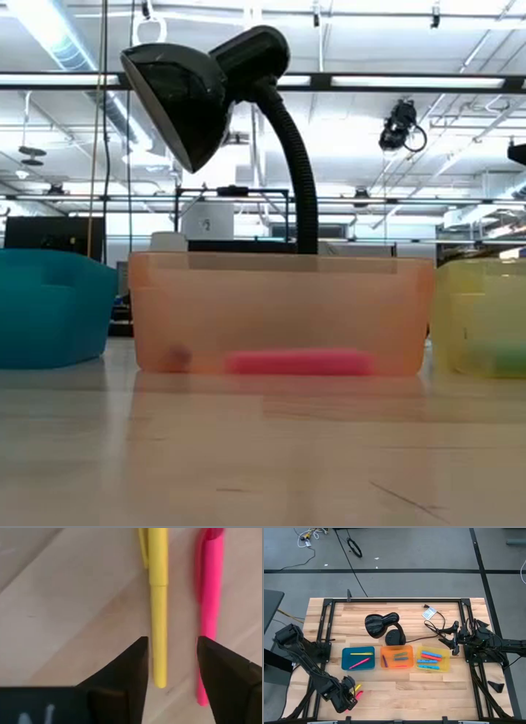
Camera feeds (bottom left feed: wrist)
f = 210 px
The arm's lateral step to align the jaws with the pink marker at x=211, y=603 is 2.5 cm right.
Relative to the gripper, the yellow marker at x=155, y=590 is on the left.
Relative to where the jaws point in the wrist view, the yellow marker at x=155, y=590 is 2.5 cm up.
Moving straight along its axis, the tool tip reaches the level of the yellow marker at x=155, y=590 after 2.4 cm.
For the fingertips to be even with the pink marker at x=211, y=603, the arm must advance 3.0 cm.
